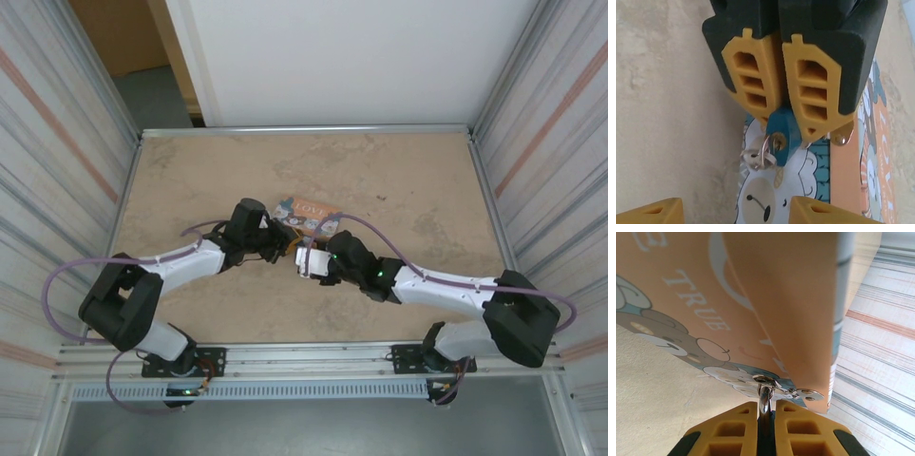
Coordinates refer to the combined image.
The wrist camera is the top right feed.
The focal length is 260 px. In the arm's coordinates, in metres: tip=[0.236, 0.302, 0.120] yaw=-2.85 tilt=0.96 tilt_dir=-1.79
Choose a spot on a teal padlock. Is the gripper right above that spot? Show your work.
Teal padlock: at (780, 131)
Going straight down, the gripper lands at: (648, 206)
Error right in the image ≈ 0.022 m
Error up in the image ≈ 0.032 m
Image right, in the arm's axes = (cos(yaw), sin(yaw)) = (cos(-2.85), sin(-2.85)) = (-0.958, -0.287)
Image up, in the arm's axes = (-sin(yaw), cos(yaw)) = (0.287, -0.958)
Move = error right × image right + error up × image up = 0.022 × (-0.958, -0.287) + 0.032 × (0.287, -0.958) = (-0.012, -0.037) m
New position = tip + move = (0.236, 0.302) + (-0.012, -0.037) = (0.224, 0.265) m
Distance to move = √((-0.012)² + (-0.037)²) = 0.039 m
Lined up (within 0.02 m)? 0.039 ≥ 0.02, so no
